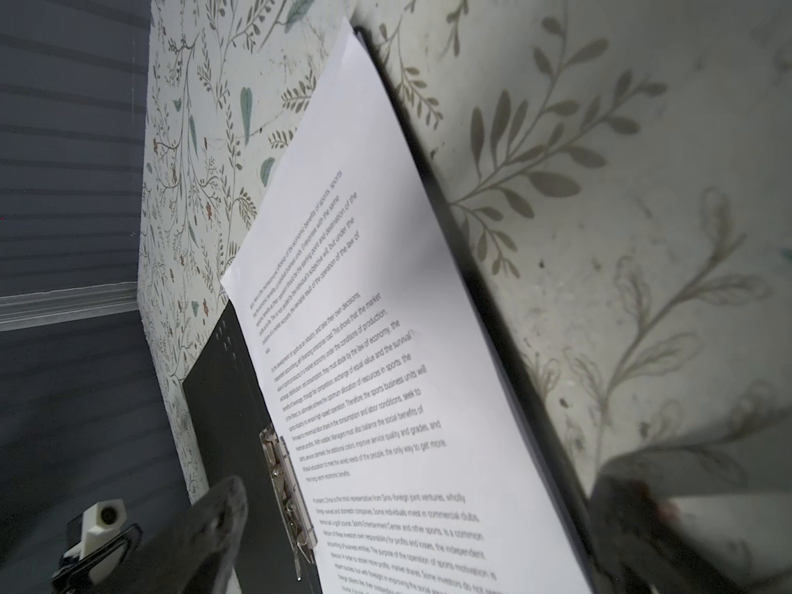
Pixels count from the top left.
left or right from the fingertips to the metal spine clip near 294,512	left
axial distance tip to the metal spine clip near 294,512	10.1 cm
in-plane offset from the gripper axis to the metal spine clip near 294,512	left 9.1 cm and down 15.8 cm
